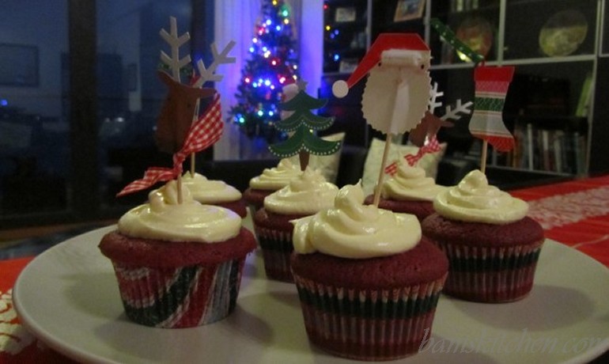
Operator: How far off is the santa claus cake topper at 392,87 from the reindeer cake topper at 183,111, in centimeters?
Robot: 9.4 cm
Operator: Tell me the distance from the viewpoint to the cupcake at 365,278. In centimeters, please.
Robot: 37.5 cm
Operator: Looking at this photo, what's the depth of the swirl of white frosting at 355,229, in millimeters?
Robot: 381 mm
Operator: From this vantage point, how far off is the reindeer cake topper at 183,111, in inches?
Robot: 15.5 in
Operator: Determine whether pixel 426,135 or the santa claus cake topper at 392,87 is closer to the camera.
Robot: the santa claus cake topper at 392,87
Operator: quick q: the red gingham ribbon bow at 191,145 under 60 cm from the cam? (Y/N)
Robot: Y
